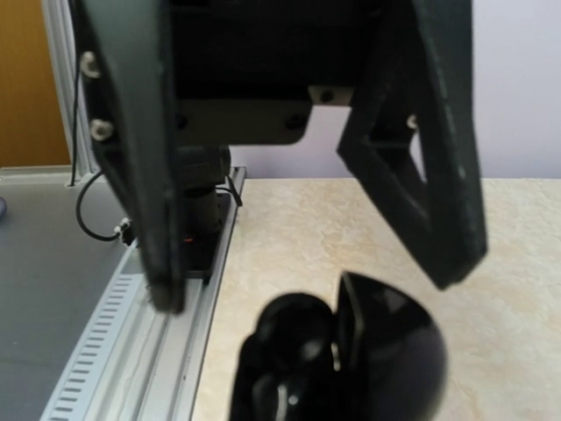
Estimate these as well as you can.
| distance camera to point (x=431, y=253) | 10.0 cm |
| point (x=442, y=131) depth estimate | 9.5 cm |
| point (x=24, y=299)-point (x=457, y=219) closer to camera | Point (x=457, y=219) |
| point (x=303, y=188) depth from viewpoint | 70.8 cm |
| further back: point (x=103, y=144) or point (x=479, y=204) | Point (x=103, y=144) |
